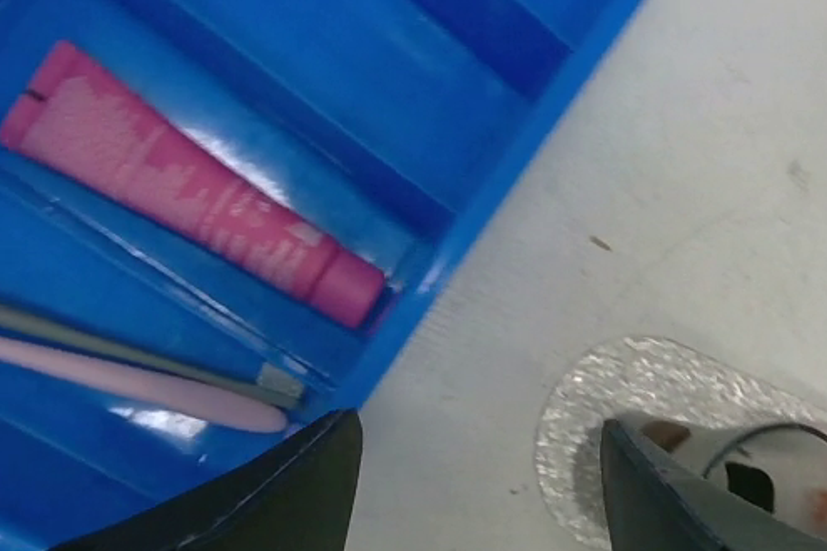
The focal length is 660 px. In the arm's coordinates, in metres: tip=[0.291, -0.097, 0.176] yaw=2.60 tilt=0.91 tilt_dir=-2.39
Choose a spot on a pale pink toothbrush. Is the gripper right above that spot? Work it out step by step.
Pale pink toothbrush: pixel (121, 378)
Spot straight below the gripper: (378, 382)
Gap right in the picture ≈ -0.103 m
Gap up in the picture ≈ 0.004 m
Picture right, in the arm's axes = (cos(yaw), sin(yaw)) = (cos(2.60), sin(2.60)) = (-0.857, 0.516)
Picture up, in the arm's axes = (-sin(yaw), cos(yaw)) = (-0.516, -0.857)
Move = gap right × picture right + gap up × picture up = -0.103 × (-0.857, 0.516) + 0.004 × (-0.516, -0.857) = (0.086, -0.057) m
Goal = tip + move = (0.291, -0.097) + (0.086, -0.057) = (0.377, -0.154) m
Length of the move = √(0.086² + (-0.057)²) = 0.103 m
Lined up (within 0.02 m)? 0.103 ≥ 0.02, so no
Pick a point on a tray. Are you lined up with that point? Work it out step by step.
Tray: pixel (640, 378)
Spot straight below the gripper: (378, 382)
Gap right in the picture ≈ 0.135 m
Gap up in the picture ≈ 0.001 m
Picture right, in the arm's axes = (cos(yaw), sin(yaw)) = (cos(2.60), sin(2.60)) = (-0.857, 0.516)
Picture up, in the arm's axes = (-sin(yaw), cos(yaw)) = (-0.516, -0.857)
Move = gap right × picture right + gap up × picture up = 0.135 × (-0.857, 0.516) + 0.001 × (-0.516, -0.857) = (-0.116, 0.069) m
Goal = tip + move = (0.291, -0.097) + (-0.116, 0.069) = (0.175, -0.028) m
Length of the move = √((-0.116)² + 0.069²) = 0.135 m
Lined up (within 0.02 m)? 0.135 ≥ 0.02, so no
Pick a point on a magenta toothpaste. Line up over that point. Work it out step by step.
Magenta toothpaste: pixel (187, 189)
Spot straight below the gripper: (378, 382)
Gap right in the picture ≈ -0.077 m
Gap up in the picture ≈ 0.077 m
Picture right, in the arm's axes = (cos(yaw), sin(yaw)) = (cos(2.60), sin(2.60)) = (-0.857, 0.516)
Picture up, in the arm's axes = (-sin(yaw), cos(yaw)) = (-0.516, -0.857)
Move = gap right × picture right + gap up × picture up = -0.077 × (-0.857, 0.516) + 0.077 × (-0.516, -0.857) = (0.026, -0.106) m
Goal = tip + move = (0.291, -0.097) + (0.026, -0.106) = (0.317, -0.203) m
Length of the move = √(0.026² + (-0.106)²) = 0.109 m
Already lined up (within 0.02 m)? 0.109 ≥ 0.02, so no
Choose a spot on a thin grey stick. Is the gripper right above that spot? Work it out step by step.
Thin grey stick: pixel (157, 361)
Spot straight below the gripper: (378, 382)
Gap right in the picture ≈ -0.090 m
Gap up in the picture ≈ 0.010 m
Picture right, in the arm's axes = (cos(yaw), sin(yaw)) = (cos(2.60), sin(2.60)) = (-0.857, 0.516)
Picture up, in the arm's axes = (-sin(yaw), cos(yaw)) = (-0.516, -0.857)
Move = gap right × picture right + gap up × picture up = -0.090 × (-0.857, 0.516) + 0.010 × (-0.516, -0.857) = (0.072, -0.055) m
Goal = tip + move = (0.291, -0.097) + (0.072, -0.055) = (0.363, -0.152) m
Length of the move = √(0.072² + (-0.055)²) = 0.091 m
Lined up (within 0.02 m)? 0.091 ≥ 0.02, so no
